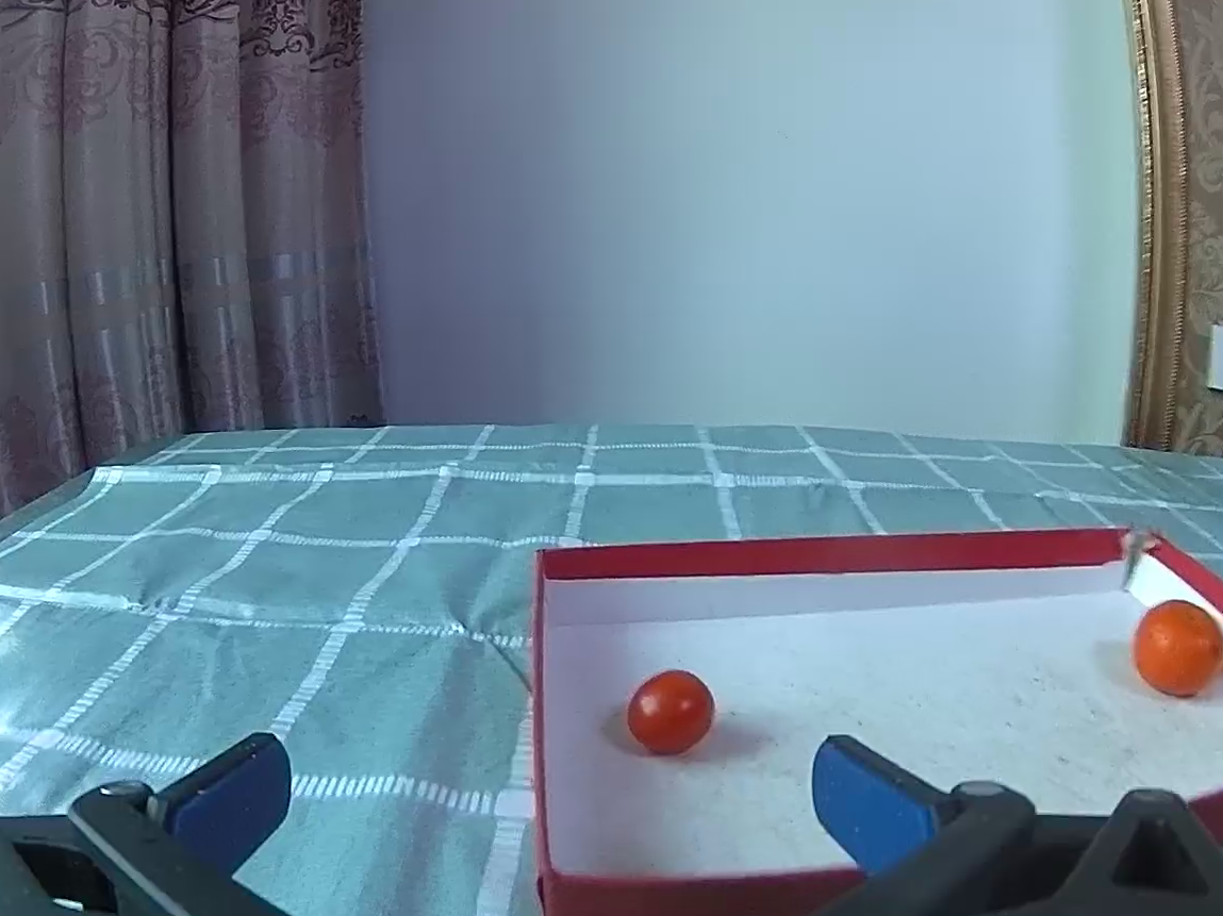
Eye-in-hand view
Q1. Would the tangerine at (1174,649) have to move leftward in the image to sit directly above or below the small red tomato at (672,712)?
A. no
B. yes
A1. B.

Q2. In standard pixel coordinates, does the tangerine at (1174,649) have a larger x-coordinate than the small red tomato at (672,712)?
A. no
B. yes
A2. B.

